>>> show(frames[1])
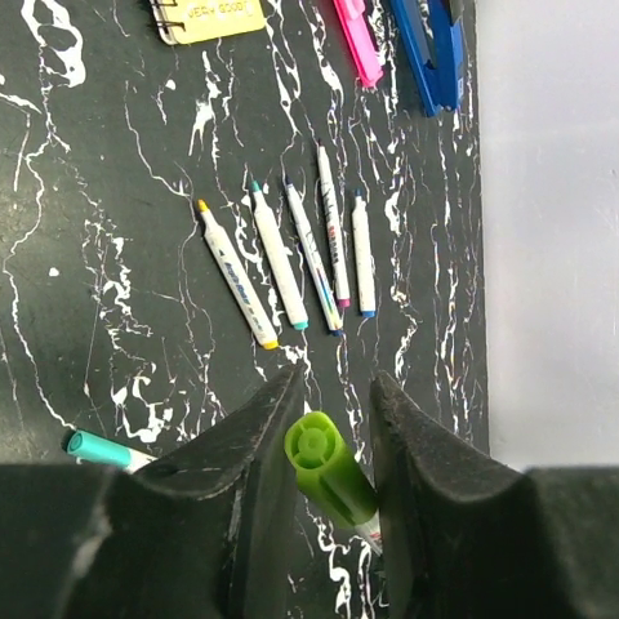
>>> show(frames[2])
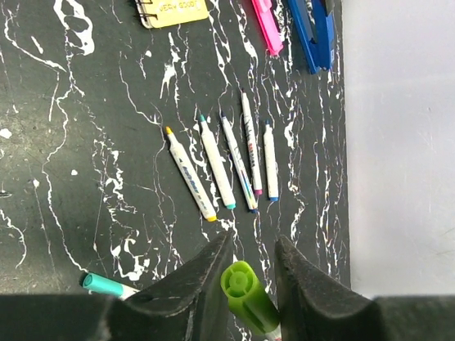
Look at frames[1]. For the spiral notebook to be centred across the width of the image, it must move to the right.
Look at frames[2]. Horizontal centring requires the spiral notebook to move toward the right.
